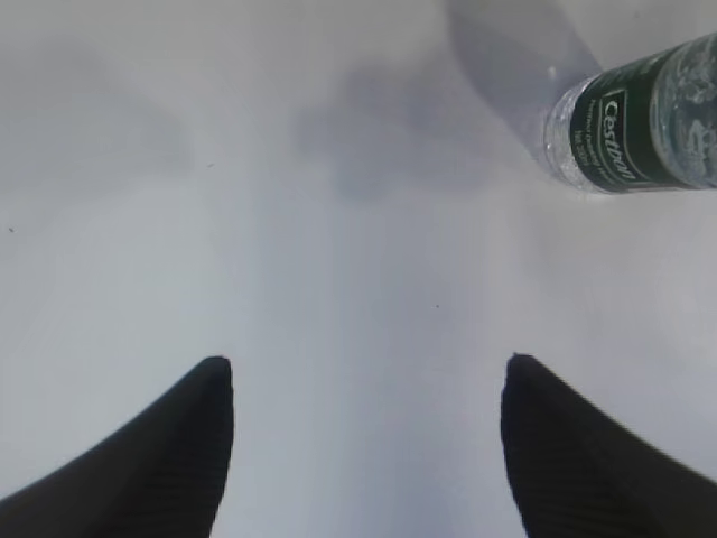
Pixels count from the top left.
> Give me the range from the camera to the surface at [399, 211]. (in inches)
Its depth is about 11 inches.
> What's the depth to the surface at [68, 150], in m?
0.24 metres.
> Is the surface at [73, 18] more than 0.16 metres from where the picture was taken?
yep
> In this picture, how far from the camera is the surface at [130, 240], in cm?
Roughly 25 centimetres from the viewpoint.
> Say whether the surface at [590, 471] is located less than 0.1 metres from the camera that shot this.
yep
